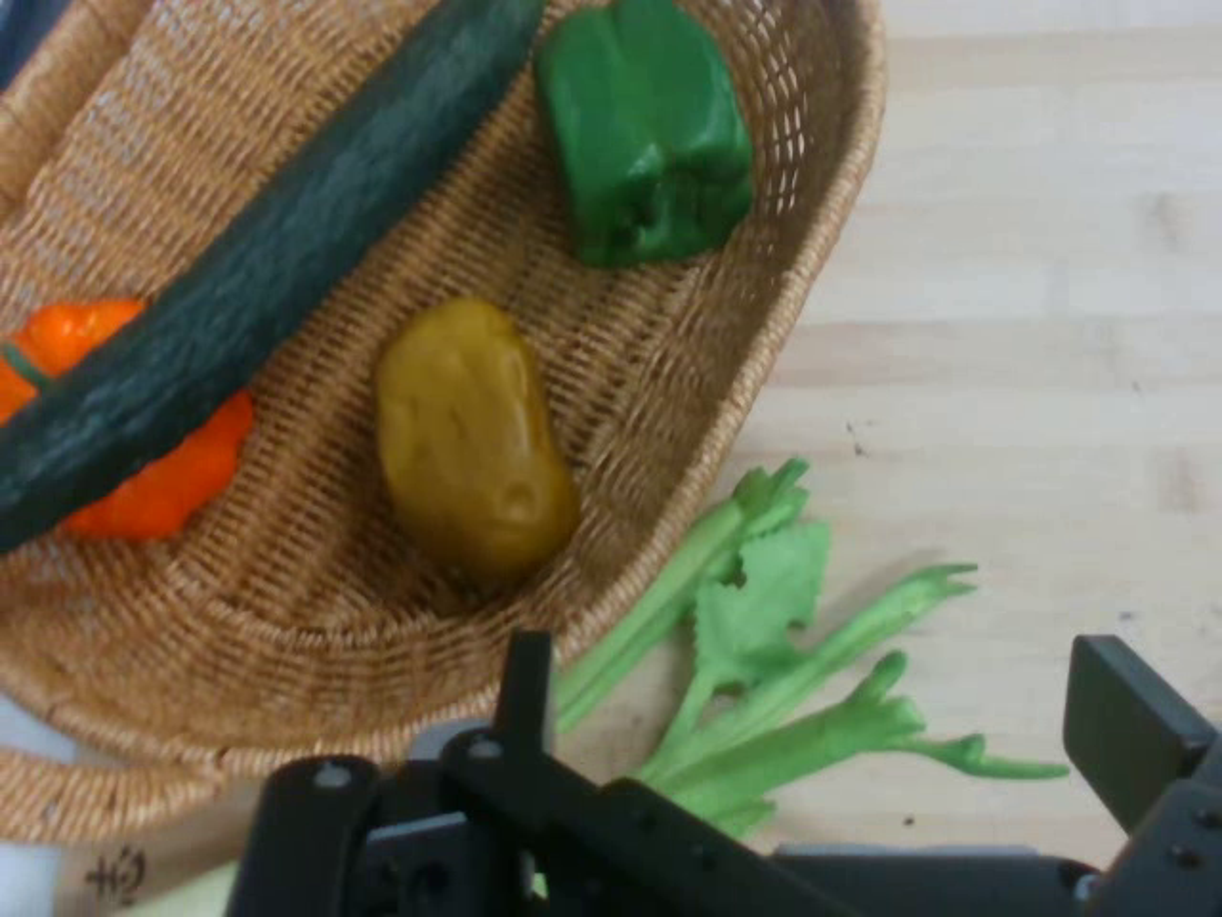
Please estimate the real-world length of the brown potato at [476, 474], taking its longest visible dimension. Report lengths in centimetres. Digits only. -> 8.9
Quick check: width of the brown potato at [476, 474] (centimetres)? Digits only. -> 5.2
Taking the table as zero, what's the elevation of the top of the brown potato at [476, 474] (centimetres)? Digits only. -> 5.5
